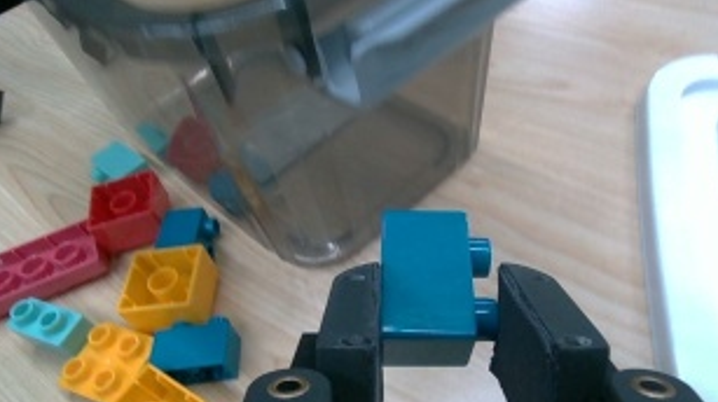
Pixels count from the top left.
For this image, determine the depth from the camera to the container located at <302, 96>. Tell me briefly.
Its depth is about 14.7cm.
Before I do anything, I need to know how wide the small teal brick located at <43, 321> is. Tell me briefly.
About 1.7cm across.
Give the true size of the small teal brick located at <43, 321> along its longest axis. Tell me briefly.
Best guess, 3.4cm.
